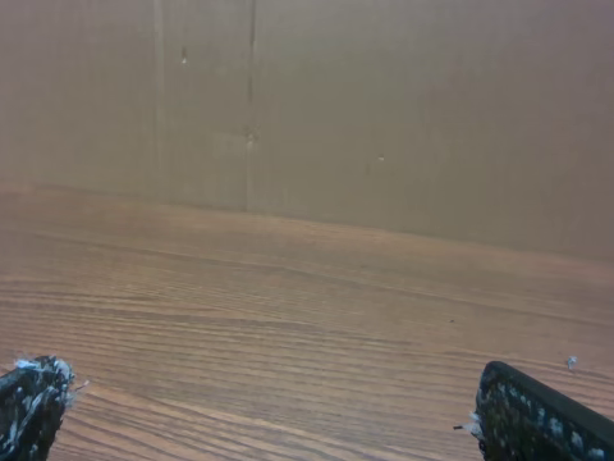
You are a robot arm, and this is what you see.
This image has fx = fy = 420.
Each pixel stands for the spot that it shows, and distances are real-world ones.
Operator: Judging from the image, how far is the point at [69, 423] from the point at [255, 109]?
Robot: 451 mm
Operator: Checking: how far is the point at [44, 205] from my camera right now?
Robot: 612 mm
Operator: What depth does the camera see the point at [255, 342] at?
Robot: 381 mm
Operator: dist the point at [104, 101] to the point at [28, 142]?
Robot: 168 mm
